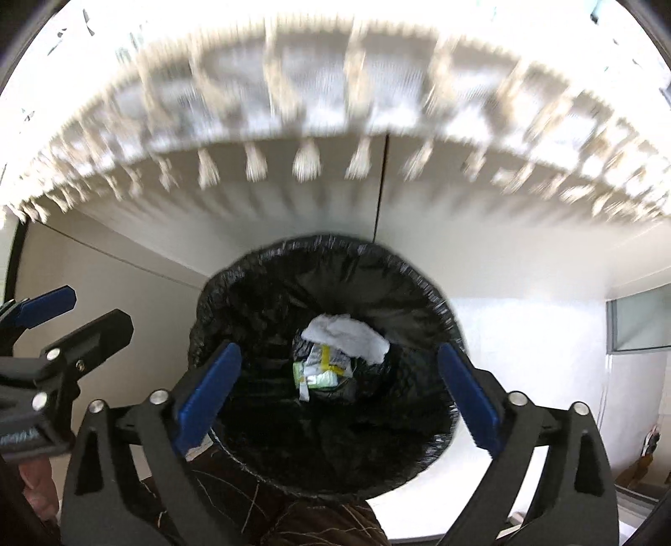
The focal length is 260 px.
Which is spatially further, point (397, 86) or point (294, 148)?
point (294, 148)

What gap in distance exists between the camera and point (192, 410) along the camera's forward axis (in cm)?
6.6

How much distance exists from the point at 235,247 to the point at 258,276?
156 millimetres

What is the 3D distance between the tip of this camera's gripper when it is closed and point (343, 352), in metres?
0.305

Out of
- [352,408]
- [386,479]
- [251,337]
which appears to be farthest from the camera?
[352,408]

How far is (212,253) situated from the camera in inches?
16.92

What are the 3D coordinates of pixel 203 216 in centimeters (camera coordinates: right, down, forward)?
(-16.8, -7.0, 27.6)

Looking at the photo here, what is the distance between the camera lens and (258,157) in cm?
12.8

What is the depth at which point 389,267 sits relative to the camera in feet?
0.795

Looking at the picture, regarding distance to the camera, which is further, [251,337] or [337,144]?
[251,337]

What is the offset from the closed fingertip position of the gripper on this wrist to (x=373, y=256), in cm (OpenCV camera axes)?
(2.9, -5.3, 11.4)

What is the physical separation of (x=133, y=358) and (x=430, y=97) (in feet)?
1.889

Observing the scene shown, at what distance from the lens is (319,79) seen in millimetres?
79

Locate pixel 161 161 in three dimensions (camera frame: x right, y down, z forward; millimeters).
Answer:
(-111, -69, 119)

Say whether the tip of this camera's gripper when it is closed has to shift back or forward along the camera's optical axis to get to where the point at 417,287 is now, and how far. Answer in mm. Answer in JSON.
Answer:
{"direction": "forward", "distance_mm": 108}

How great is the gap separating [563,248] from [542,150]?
28.1cm

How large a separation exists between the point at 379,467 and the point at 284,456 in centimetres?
10.9

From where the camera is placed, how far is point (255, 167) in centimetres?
13.2

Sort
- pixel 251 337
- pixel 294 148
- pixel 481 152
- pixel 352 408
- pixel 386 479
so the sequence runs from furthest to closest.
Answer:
pixel 352 408 > pixel 251 337 > pixel 386 479 > pixel 294 148 > pixel 481 152

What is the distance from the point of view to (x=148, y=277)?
0.416 m

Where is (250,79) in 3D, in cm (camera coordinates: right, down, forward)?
(-3.6, -7.7, 7.6)

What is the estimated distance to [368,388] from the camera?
41.1cm

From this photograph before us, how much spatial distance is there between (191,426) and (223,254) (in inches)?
16.47

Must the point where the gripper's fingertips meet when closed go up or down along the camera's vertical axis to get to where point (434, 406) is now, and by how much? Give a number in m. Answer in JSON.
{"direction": "down", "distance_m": 0.102}

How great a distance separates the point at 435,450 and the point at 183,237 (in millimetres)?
436

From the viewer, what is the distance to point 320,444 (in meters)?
0.278

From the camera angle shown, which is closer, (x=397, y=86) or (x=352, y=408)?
(x=397, y=86)
